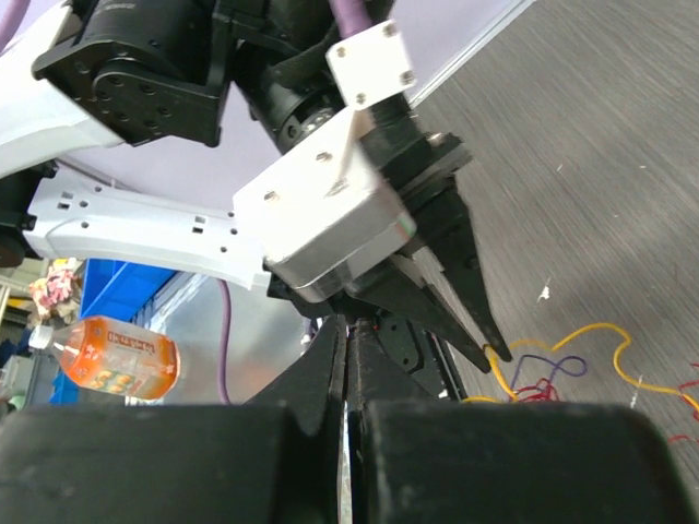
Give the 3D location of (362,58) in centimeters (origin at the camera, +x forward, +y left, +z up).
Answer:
(14.5, -0.4, 6.2)

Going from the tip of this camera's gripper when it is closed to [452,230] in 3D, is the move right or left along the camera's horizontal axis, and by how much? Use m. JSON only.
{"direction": "right", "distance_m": 0.044}

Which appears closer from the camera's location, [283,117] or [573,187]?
[283,117]

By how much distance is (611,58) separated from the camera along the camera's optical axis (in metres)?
0.44

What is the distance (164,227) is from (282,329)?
10.42 inches

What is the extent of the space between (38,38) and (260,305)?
472mm

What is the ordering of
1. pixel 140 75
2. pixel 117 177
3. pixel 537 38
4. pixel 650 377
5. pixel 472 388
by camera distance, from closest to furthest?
pixel 140 75 → pixel 650 377 → pixel 472 388 → pixel 537 38 → pixel 117 177

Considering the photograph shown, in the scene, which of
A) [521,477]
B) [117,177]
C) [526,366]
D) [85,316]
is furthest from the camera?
[85,316]

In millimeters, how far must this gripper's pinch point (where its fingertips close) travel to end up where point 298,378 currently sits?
58

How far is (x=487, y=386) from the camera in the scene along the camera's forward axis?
396 mm

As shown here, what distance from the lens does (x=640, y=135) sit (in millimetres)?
388

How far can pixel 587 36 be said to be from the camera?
46.5 cm

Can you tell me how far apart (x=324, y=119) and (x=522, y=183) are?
290 millimetres

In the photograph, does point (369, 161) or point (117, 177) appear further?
point (117, 177)

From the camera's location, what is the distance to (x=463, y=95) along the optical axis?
0.55 m

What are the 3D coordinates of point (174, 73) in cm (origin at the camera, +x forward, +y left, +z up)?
(21.0, 7.8, 8.3)

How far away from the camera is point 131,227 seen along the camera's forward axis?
382 mm

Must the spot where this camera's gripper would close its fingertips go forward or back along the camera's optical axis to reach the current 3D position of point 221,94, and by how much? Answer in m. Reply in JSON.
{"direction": "forward", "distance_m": 0.069}

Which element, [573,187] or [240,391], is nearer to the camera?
[573,187]

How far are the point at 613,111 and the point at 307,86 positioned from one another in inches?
12.76

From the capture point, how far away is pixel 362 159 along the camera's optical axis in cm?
13.7

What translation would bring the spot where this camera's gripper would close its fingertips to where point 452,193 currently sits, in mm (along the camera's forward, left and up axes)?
(41, -42, 47)

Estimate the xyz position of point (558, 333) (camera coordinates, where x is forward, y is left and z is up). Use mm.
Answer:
(373, -167, -57)

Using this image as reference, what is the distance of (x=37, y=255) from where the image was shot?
0.39 m

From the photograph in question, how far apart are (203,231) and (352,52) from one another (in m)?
0.28

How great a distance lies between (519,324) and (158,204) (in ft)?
1.05

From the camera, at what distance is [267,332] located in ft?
2.09
